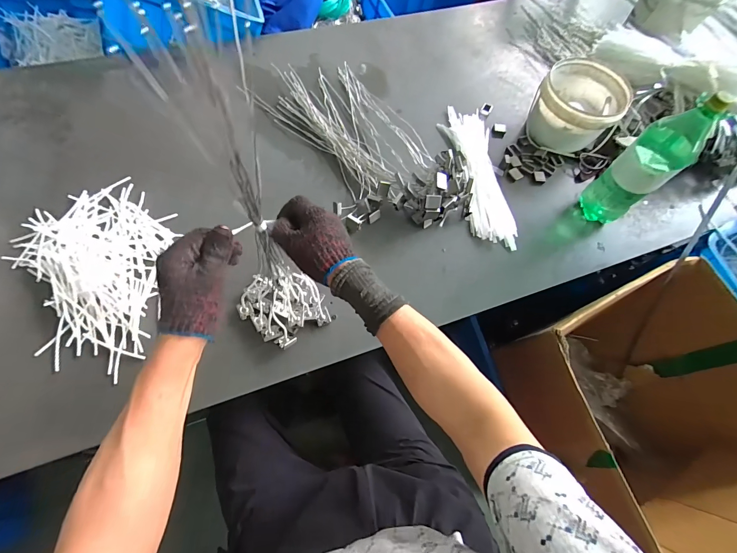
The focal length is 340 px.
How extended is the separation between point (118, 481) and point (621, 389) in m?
1.314

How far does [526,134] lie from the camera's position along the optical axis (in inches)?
38.67

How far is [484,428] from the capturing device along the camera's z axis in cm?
34.6

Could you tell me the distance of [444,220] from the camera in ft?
2.703

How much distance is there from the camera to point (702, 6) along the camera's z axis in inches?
41.90

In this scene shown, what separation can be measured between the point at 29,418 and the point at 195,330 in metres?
0.524

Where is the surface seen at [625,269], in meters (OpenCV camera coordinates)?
(1.017, -0.028, 1.342)

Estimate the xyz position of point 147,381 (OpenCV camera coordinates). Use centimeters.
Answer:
(-22.4, 10.6, 34.7)

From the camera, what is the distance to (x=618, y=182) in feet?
2.510

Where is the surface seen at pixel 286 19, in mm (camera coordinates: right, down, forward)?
(-291, -916, 1221)

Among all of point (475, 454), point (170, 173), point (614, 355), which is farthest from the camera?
point (614, 355)

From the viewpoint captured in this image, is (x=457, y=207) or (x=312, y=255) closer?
(x=312, y=255)

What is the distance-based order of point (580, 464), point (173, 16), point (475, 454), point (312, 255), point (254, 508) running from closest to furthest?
point (475, 454) → point (312, 255) → point (254, 508) → point (580, 464) → point (173, 16)

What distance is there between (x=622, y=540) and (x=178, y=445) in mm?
412

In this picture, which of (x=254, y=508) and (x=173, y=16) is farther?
(x=173, y=16)

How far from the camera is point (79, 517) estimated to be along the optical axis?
12.00 inches

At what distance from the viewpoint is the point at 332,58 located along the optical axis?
1074 mm

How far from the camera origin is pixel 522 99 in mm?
1090

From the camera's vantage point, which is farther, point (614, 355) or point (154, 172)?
point (614, 355)

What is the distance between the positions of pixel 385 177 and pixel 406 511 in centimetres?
67.6

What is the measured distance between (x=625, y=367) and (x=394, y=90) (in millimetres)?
1183

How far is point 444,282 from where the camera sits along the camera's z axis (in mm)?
762

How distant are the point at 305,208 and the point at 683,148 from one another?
80.3 cm
